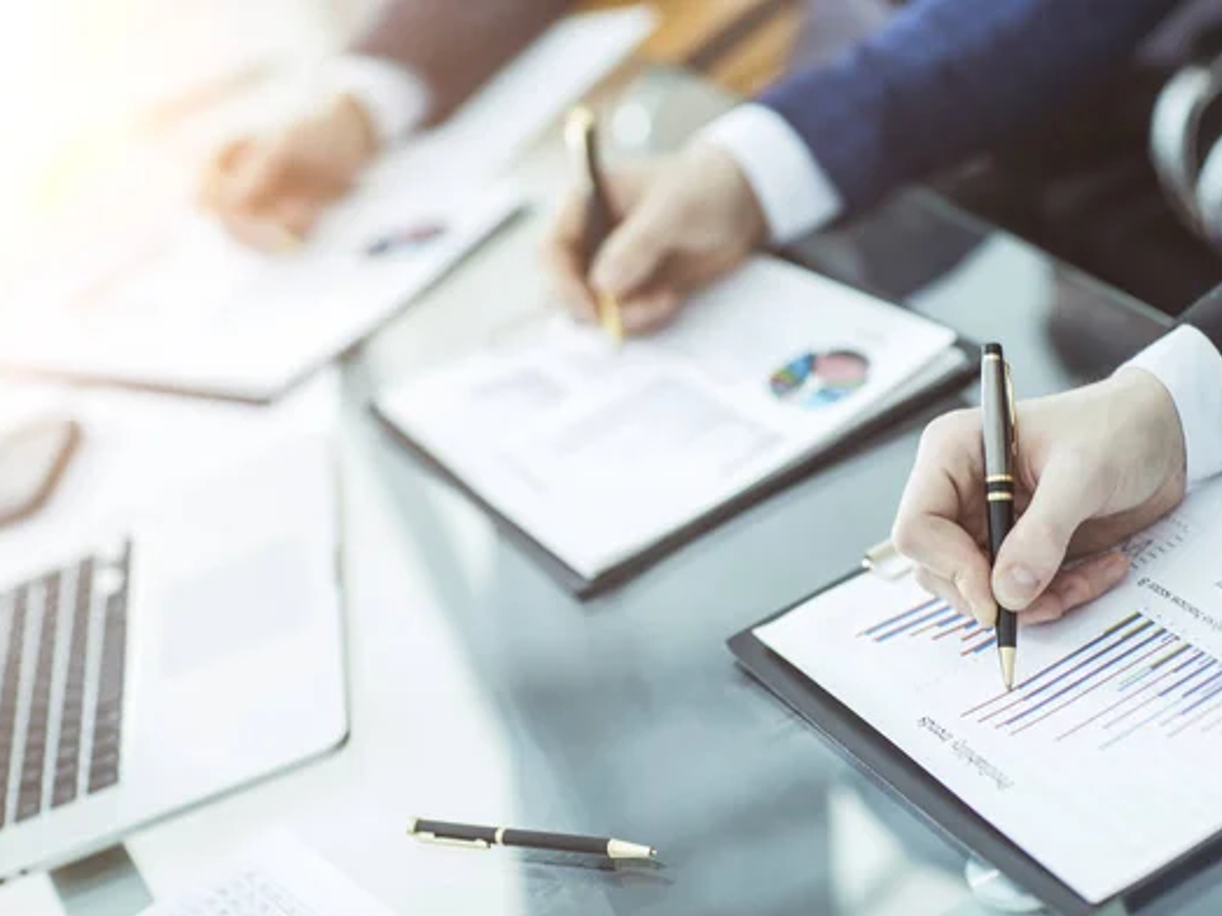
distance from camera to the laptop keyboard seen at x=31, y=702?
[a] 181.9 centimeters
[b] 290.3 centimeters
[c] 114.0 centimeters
c
